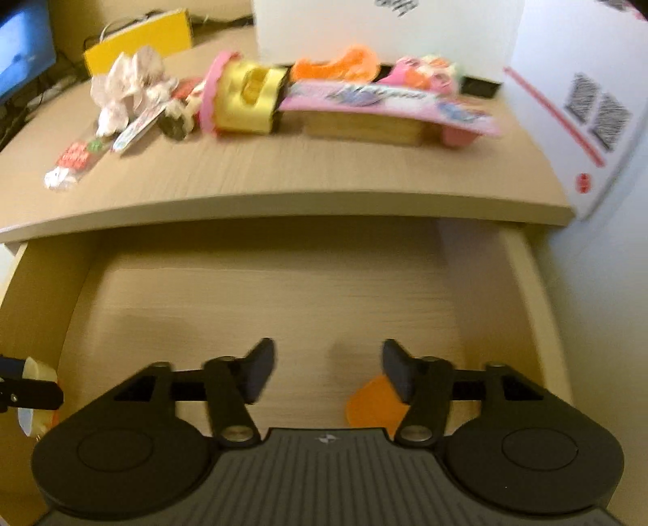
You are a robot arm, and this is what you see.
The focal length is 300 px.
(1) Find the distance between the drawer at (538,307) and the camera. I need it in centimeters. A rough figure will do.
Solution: 14 centimeters
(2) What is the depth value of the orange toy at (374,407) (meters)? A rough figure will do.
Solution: 0.19 meters
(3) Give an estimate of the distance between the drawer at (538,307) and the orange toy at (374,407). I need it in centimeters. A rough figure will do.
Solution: 12 centimeters
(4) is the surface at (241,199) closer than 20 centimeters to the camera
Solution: yep
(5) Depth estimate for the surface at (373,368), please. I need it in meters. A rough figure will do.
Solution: 0.21 meters
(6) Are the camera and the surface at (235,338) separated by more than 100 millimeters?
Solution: yep
